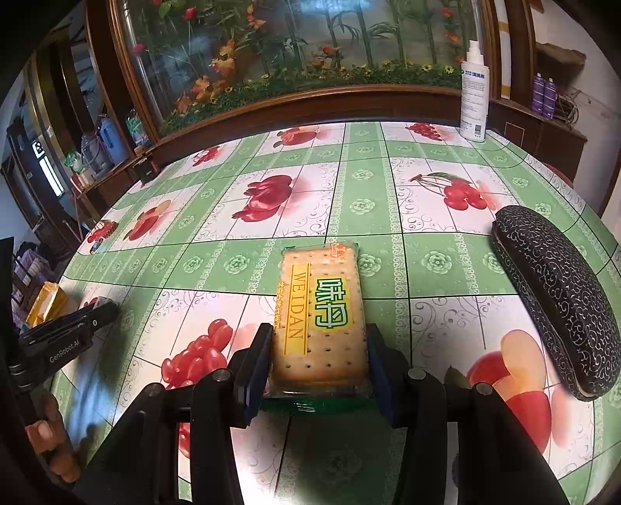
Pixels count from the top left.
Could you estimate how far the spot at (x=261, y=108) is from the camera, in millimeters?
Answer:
892 mm
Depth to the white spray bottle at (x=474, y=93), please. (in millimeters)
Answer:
224 mm
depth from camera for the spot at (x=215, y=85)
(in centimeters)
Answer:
83.4 cm
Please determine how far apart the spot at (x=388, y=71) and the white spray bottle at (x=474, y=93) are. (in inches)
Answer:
31.8 in
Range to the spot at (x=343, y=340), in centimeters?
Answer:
10.8 cm
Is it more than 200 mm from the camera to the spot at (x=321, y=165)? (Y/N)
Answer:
Y
